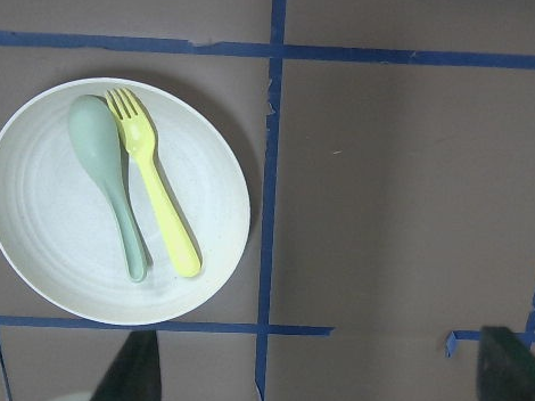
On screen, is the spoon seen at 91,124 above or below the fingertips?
above

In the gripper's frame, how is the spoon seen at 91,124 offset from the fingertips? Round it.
left 0.15 metres / up 0.05 metres / forward 0.24 metres

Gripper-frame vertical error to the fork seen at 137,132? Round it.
up 0.05 metres

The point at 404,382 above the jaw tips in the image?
no

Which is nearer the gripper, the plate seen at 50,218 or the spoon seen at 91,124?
the spoon

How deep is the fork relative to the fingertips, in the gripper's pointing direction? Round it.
about 0.25 metres

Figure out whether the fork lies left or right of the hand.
left

